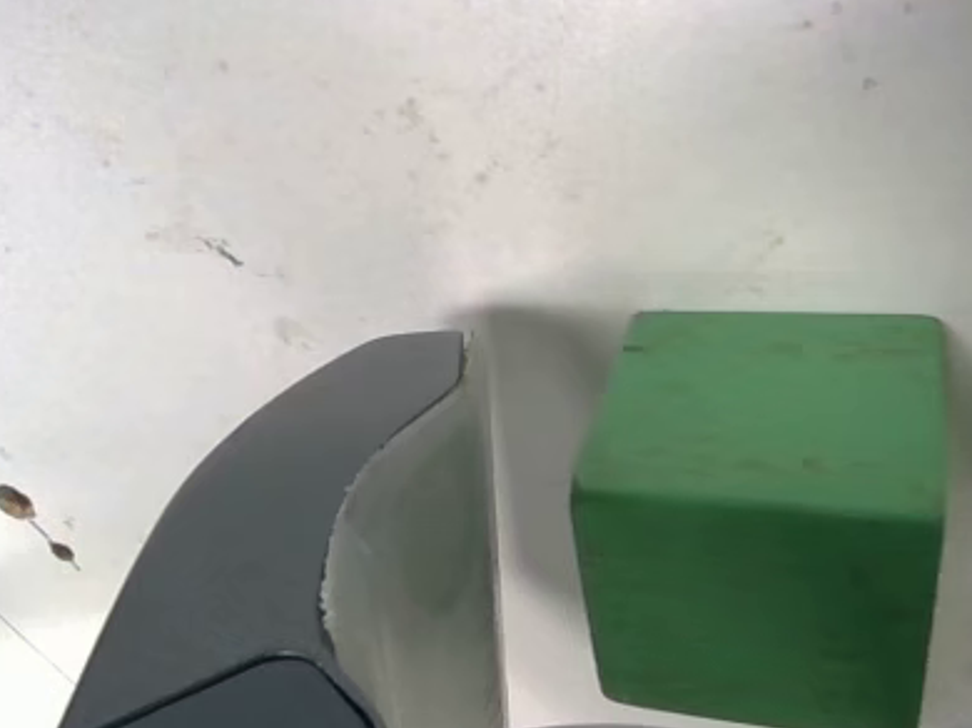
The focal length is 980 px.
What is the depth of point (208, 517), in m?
0.089
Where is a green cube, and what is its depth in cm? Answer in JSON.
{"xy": [763, 469], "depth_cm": 10.5}
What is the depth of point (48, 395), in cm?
19.9
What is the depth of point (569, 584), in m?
0.180
